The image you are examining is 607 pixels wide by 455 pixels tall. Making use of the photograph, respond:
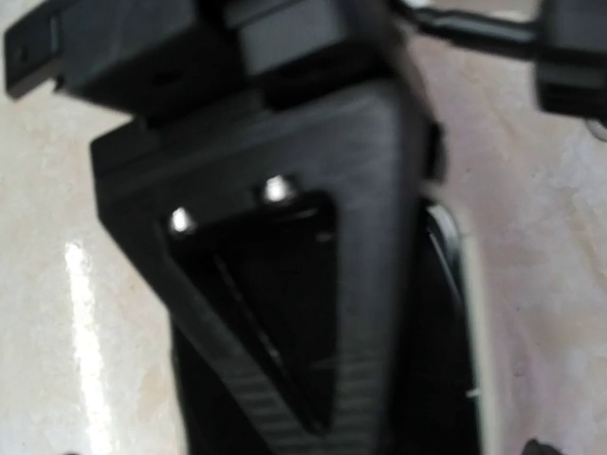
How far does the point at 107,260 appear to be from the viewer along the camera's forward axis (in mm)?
257

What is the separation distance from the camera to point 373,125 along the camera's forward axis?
73mm

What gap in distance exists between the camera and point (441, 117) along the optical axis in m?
0.30

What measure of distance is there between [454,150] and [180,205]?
0.799 ft

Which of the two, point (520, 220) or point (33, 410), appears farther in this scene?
point (520, 220)

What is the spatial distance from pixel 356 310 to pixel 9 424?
22.8 centimetres

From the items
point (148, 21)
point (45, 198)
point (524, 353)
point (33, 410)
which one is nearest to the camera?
point (148, 21)

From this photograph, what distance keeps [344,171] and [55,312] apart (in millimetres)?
225

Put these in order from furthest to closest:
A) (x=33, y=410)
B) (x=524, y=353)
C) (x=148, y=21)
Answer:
(x=524, y=353), (x=33, y=410), (x=148, y=21)

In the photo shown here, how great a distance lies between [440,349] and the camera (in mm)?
88

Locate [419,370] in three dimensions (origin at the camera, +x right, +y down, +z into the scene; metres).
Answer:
(0.023, 0.027, 0.090)

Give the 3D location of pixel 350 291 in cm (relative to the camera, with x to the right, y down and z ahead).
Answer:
(0.9, 1.1, 8.2)

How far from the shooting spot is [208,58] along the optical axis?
6.8cm

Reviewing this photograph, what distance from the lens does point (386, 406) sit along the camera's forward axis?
0.281ft

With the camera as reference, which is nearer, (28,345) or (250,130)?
(250,130)

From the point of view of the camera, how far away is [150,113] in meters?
0.08

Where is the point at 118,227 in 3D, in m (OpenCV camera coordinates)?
(-0.036, 0.000, 0.092)

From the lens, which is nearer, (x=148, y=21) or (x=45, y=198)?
(x=148, y=21)

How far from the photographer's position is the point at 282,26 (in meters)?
0.06

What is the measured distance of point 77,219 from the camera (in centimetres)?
26.6

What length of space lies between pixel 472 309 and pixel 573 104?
48 mm

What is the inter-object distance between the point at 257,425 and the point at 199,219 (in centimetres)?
4.3

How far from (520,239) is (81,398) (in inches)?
10.23
